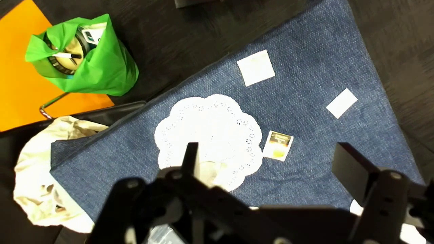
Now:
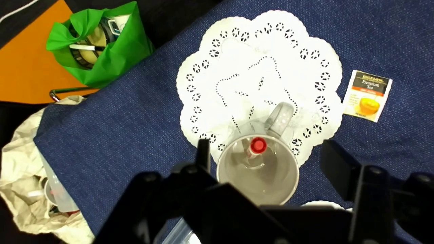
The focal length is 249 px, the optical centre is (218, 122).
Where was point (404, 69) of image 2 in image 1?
[300, 131]
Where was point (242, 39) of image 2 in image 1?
[199, 110]
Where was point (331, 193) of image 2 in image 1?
[256, 202]
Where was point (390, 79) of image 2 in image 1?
[292, 136]
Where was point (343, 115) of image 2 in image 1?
[263, 157]
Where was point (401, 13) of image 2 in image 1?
[299, 97]
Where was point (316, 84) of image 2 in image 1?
[247, 140]
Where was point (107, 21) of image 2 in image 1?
[82, 30]
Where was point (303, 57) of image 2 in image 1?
[238, 123]
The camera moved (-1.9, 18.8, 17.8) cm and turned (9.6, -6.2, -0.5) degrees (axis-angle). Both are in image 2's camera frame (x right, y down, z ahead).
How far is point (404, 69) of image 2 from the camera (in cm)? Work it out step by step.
Match in image 1: (300, 131)
Lens distortion: small
Corrected for the turn = (300, 131) rotated by (-9.6, 6.2, 0.5) degrees = (333, 176)
Parallax in y = 176 - 69 = 107 px
Pixels from centre = 176 - 122 = 54 px
Depth = (focal length * move down - pixels from centre * move ahead) / parallax = (249 * 18.8 - 54 * 17.8) / 107 = (4681.2 - 961.2) / 107 = 3720 / 107 = 34.8 cm
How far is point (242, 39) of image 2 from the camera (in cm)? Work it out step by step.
Match in image 1: (199, 110)
Lens distortion: small
Corrected for the turn = (199, 110) rotated by (-9.6, 6.2, 0.5) degrees = (226, 152)
Parallax in y = 152 - 39 = 113 px
Pixels from centre = 152 - 122 = 30 px
Depth = (focal length * move down - pixels from centre * move ahead) / parallax = (249 * 18.8 - 30 * 17.8) / 113 = (4681.2 - 534) / 113 = 4147.2 / 113 = 36.7 cm
